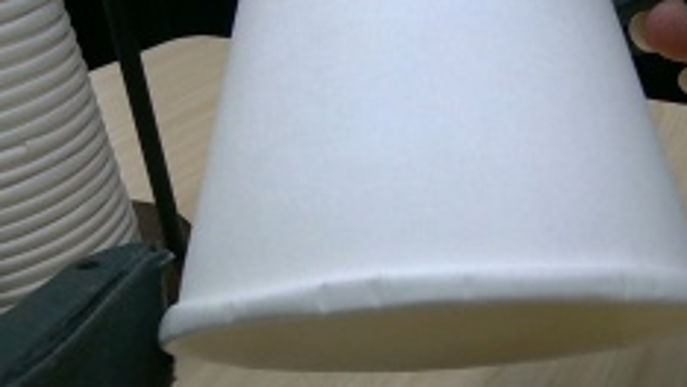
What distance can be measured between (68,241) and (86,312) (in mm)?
131

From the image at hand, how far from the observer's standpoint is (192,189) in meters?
0.299

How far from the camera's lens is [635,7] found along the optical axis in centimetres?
14.5

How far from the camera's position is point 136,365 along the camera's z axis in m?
0.084

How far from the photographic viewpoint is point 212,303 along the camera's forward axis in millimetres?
80

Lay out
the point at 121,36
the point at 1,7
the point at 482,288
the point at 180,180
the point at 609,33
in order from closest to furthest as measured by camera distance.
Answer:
the point at 482,288
the point at 609,33
the point at 1,7
the point at 121,36
the point at 180,180

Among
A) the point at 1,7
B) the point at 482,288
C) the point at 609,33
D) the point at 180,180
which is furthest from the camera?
the point at 180,180

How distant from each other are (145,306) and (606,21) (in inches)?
2.86

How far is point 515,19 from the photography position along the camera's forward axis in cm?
8.4

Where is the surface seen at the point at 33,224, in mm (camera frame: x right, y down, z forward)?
(-86, 9, 187)

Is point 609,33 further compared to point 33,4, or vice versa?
point 33,4

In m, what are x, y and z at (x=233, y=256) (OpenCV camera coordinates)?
(-0.014, 0.008, 0.083)

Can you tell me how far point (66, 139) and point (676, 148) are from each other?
25.6 cm

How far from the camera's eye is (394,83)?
0.262 feet

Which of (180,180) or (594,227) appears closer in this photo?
(594,227)

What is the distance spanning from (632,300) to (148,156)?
0.564ft

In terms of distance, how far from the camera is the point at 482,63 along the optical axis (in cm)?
8.0

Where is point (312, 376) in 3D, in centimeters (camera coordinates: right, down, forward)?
(-0.9, 5.5, 19.0)

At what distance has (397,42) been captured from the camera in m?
0.083

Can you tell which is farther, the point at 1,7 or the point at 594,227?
the point at 1,7

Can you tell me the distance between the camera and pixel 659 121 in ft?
1.029

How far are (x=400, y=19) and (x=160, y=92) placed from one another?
34.9 centimetres
